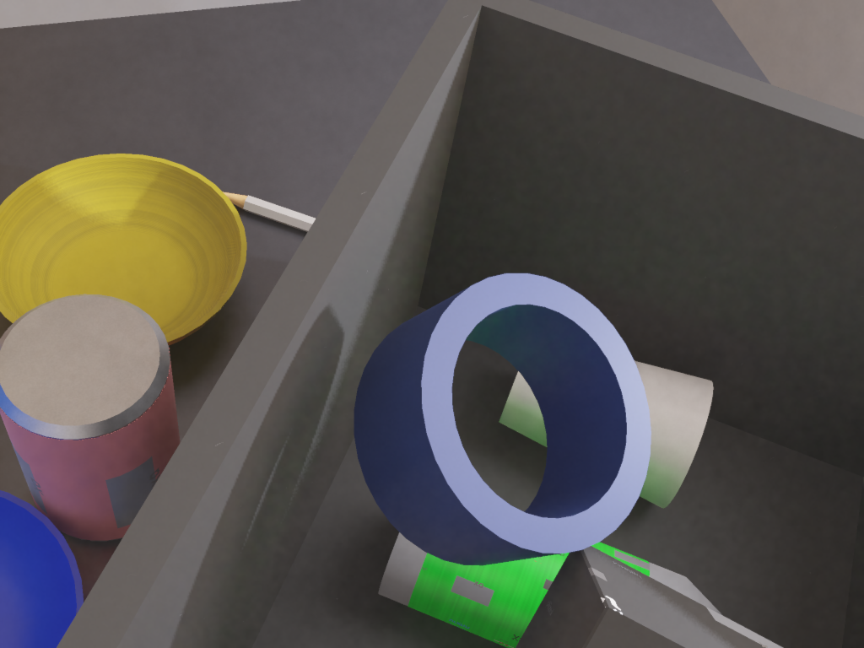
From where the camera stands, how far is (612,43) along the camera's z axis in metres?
0.443

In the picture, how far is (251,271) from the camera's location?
24.52 inches

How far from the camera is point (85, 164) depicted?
0.609 metres

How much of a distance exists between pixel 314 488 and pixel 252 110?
0.307 metres

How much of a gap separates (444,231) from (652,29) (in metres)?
0.346

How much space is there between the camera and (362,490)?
0.547m

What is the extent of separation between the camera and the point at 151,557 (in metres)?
0.287

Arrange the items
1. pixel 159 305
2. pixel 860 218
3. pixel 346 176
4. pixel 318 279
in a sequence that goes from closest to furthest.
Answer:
pixel 318 279 → pixel 346 176 → pixel 860 218 → pixel 159 305

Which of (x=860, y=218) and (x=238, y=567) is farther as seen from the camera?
(x=860, y=218)

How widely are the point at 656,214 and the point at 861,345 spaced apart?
0.123 meters

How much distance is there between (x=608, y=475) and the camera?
38.0 centimetres

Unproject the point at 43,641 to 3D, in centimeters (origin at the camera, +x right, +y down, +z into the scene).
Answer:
(-17.5, 14.3, 47.2)

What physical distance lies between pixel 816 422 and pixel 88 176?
43.6 cm

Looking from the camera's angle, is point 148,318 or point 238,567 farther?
point 148,318

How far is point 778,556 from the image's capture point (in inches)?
21.96

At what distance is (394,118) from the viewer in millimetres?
399

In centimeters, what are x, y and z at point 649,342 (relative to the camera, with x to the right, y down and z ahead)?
(11.9, 1.0, 57.2)

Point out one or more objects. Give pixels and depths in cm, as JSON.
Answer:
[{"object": "can", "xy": [89, 410], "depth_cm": 43.3}]
